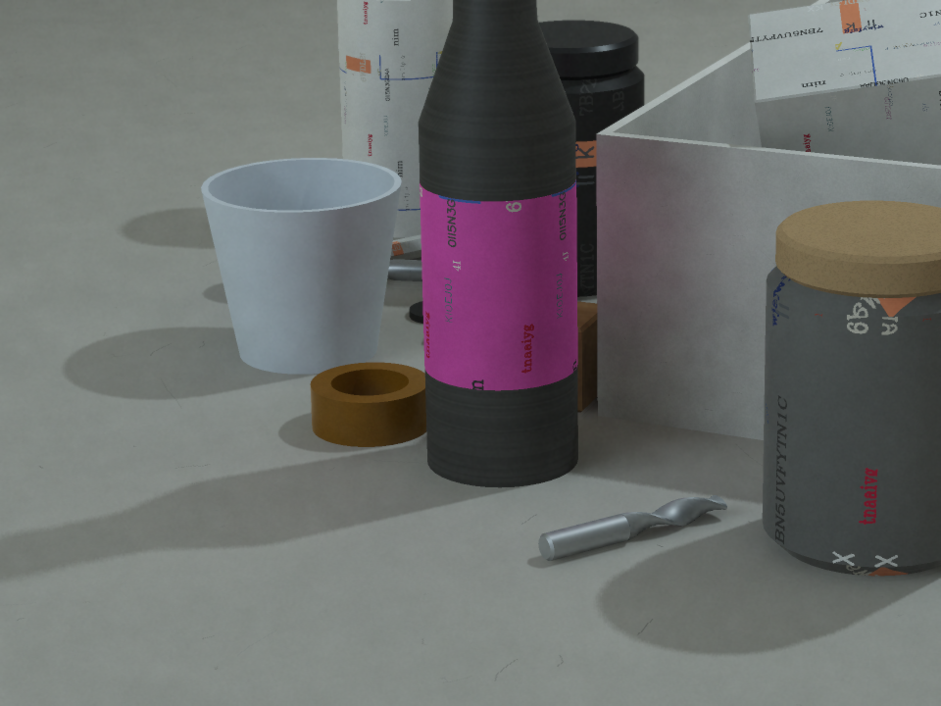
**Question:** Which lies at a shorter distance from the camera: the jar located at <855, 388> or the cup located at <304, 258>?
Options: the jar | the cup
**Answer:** the jar

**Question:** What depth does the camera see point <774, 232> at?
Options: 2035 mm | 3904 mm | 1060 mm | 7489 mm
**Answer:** 1060 mm

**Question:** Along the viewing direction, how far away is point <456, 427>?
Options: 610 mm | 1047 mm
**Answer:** 1047 mm

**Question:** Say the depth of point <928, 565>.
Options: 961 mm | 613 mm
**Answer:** 961 mm

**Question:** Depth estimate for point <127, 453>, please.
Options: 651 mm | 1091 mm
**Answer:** 1091 mm

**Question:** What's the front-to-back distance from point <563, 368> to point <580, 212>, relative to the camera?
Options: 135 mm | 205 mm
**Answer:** 205 mm

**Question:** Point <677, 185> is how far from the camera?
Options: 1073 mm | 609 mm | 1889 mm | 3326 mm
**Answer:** 1073 mm

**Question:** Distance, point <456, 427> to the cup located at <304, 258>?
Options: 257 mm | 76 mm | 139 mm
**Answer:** 139 mm

